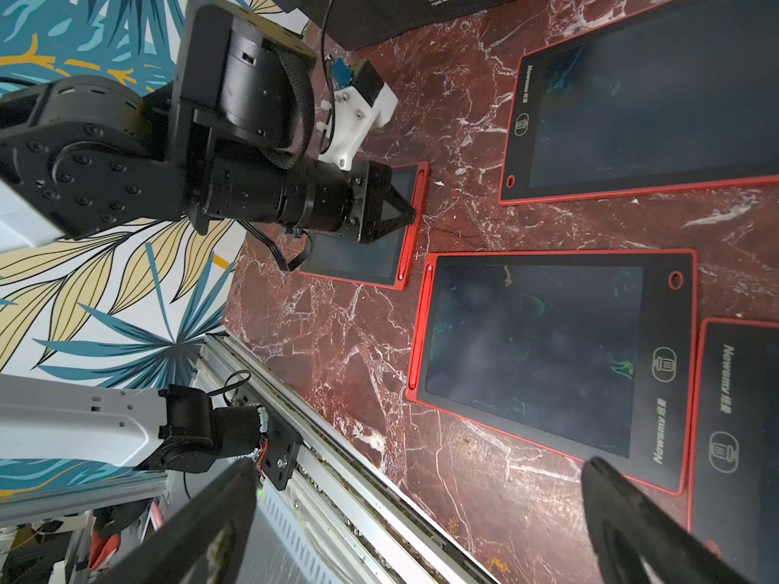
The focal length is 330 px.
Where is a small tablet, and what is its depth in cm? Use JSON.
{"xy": [552, 349], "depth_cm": 25.7}
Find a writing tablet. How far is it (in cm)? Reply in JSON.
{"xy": [377, 264], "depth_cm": 40.2}
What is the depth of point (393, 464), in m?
0.337
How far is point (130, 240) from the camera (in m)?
0.577
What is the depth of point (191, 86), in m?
0.186
